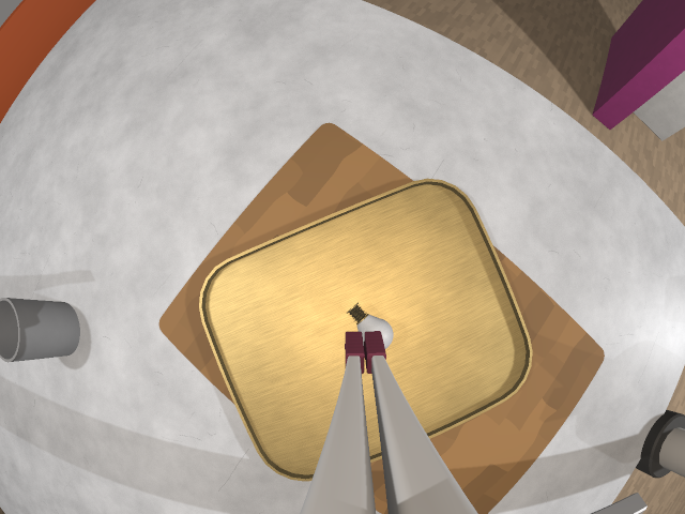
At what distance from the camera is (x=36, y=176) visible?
0.345 meters

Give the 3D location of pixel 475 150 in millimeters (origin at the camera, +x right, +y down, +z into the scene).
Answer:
(137, -110, 321)

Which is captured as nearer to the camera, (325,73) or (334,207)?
(334,207)

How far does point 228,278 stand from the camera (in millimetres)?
308

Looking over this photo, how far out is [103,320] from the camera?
311 mm

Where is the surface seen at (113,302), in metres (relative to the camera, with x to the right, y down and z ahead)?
(-0.250, 0.050, 0.313)

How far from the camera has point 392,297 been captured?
11.82 inches

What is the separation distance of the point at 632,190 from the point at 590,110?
1372mm

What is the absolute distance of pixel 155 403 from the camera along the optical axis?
0.972 ft

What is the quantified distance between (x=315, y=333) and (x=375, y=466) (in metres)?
0.142

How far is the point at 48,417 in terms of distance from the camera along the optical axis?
0.295 m

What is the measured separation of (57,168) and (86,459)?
1.267 ft

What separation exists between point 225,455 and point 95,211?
0.311 m

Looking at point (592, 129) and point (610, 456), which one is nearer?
point (610, 456)

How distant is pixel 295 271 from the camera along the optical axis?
12.08 inches

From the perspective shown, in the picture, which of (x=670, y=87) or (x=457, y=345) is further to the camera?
(x=670, y=87)

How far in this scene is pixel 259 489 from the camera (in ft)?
0.919
